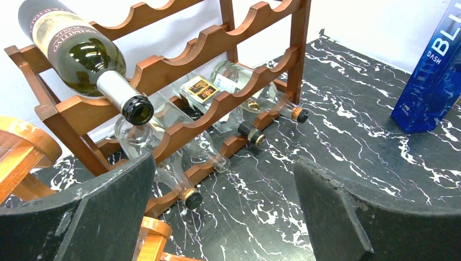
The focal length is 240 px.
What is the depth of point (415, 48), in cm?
60.5
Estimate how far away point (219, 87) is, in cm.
53.2
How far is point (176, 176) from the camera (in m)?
0.403
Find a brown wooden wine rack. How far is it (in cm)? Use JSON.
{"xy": [63, 115], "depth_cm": 22.6}
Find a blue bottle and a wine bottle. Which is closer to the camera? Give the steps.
Blue bottle: pixel (431, 93), depth ≈ 40.4 cm
Wine bottle: pixel (85, 58), depth ≈ 25.6 cm
Depths: 25.6 < 40.4
Closer: wine bottle
